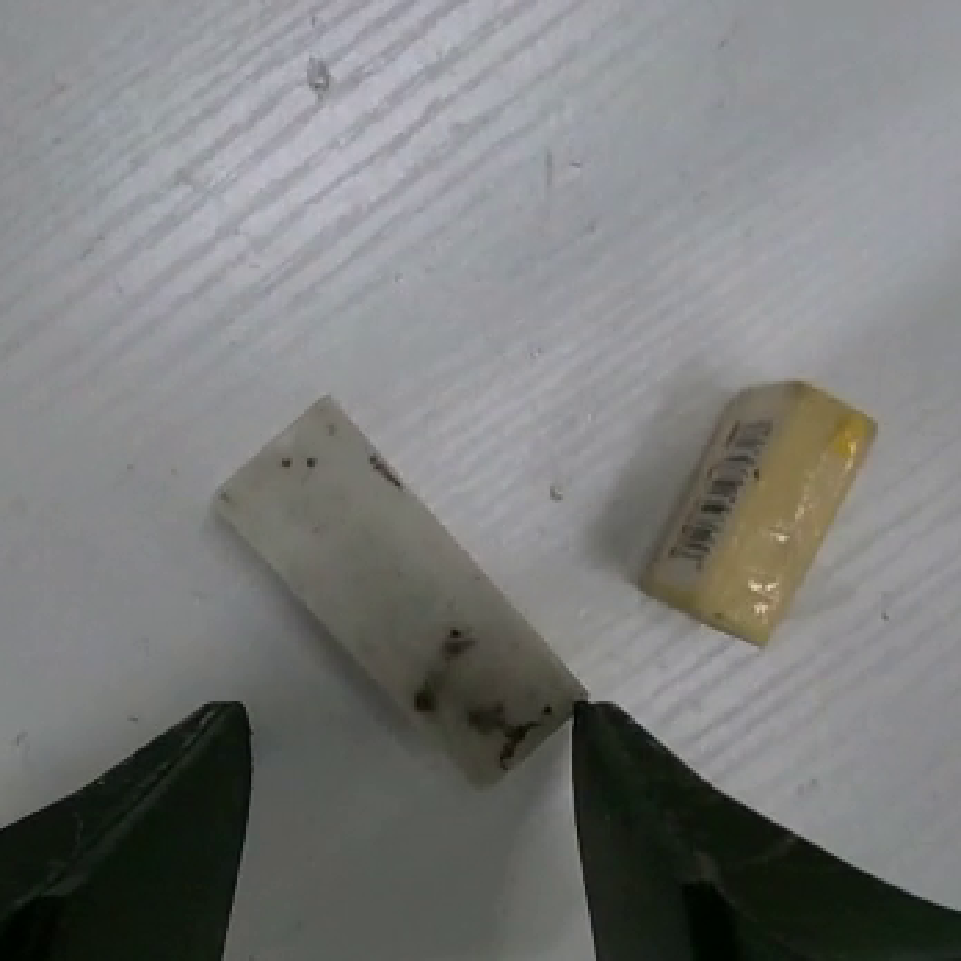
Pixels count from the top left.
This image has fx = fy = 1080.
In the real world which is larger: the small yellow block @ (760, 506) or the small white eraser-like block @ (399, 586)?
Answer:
The small white eraser-like block.
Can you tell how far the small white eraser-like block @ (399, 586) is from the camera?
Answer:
Approximately 0.152 m.
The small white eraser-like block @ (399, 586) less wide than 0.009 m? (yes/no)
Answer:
No.
